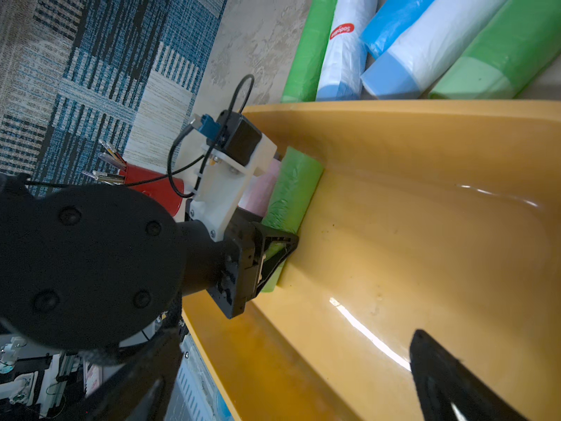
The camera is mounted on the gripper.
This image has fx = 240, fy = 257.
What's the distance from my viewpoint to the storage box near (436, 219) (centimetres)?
About 17.9 cm

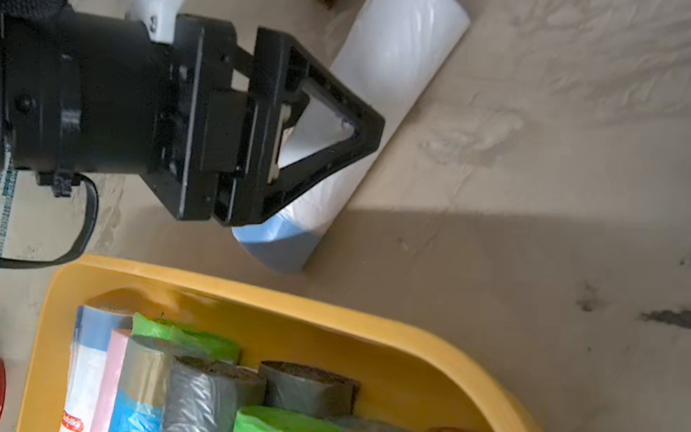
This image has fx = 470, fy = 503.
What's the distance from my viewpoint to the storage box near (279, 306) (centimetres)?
About 19.3 cm

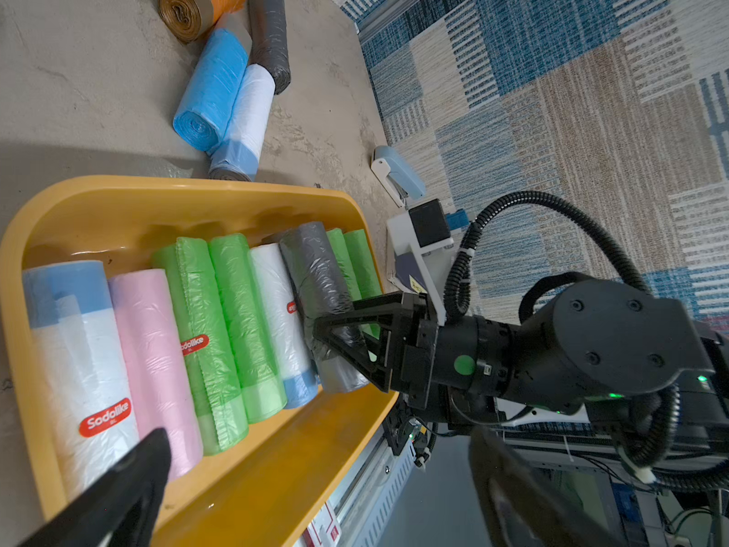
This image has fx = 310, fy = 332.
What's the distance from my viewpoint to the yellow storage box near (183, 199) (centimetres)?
About 19.8 cm

